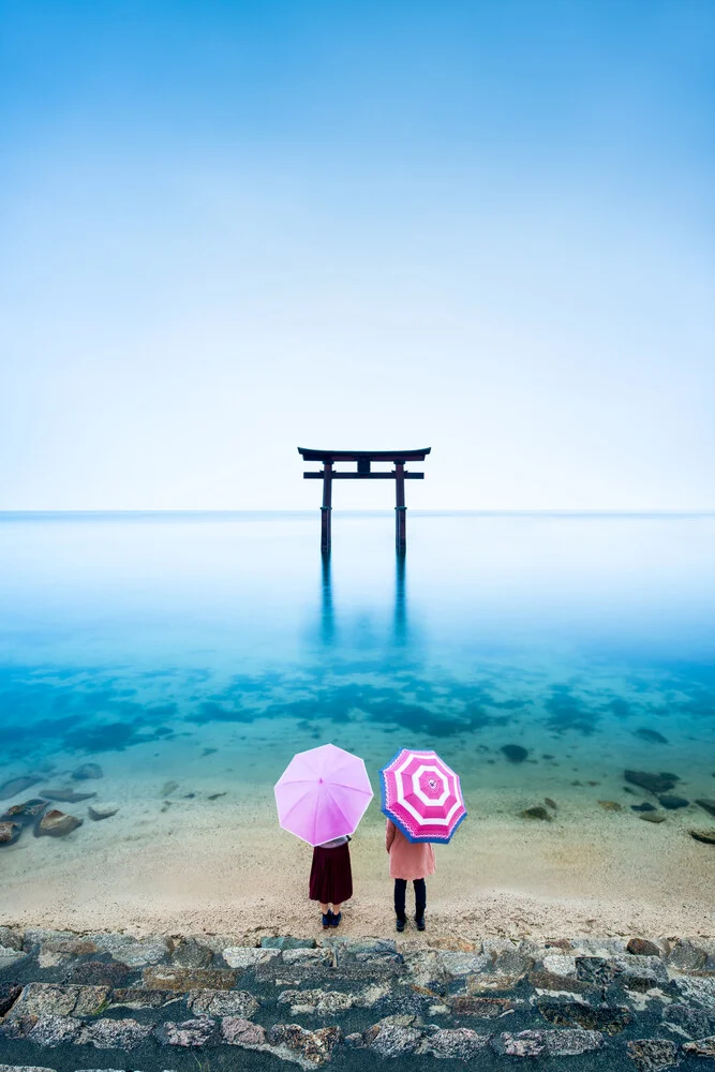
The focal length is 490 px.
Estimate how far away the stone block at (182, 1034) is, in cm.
280.1
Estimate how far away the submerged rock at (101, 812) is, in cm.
593.0
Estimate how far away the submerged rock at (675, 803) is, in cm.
603.9
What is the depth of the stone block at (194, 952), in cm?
345.5
